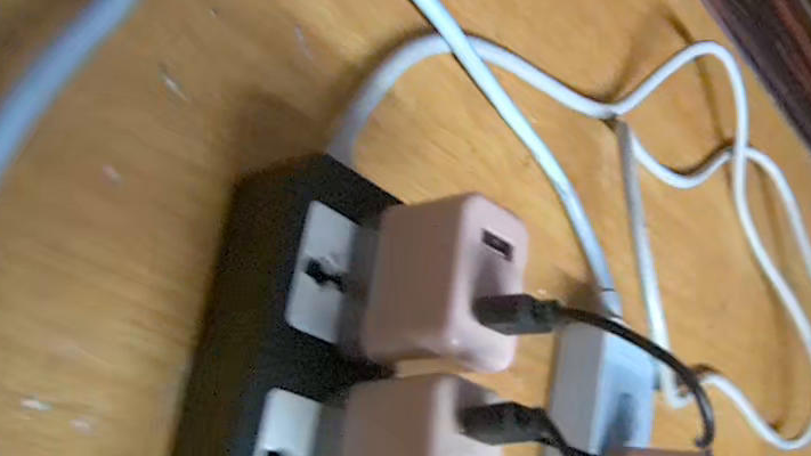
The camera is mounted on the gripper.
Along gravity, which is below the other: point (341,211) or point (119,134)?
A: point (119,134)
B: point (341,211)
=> A
